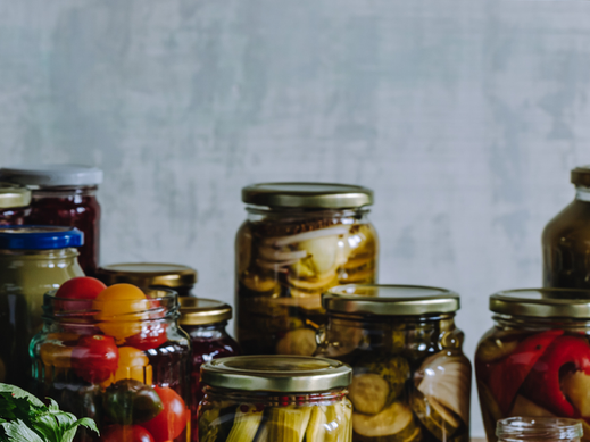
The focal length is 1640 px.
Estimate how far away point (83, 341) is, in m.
0.94
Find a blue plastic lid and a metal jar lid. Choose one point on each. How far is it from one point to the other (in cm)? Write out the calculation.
Blue plastic lid: pixel (30, 238), depth ~ 97.6 cm
Metal jar lid: pixel (276, 373), depth ~ 90.9 cm
Offset in the image plane ~ 16.8 cm
Depth offset = 97.6 - 90.9 = 6.7 cm
Distance = sqrt(offset in the image plane**2 + depth offset**2) = sqrt(16.8**2 + 6.7**2) = 18.1 cm
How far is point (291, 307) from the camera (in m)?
1.04
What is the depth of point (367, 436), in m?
1.00
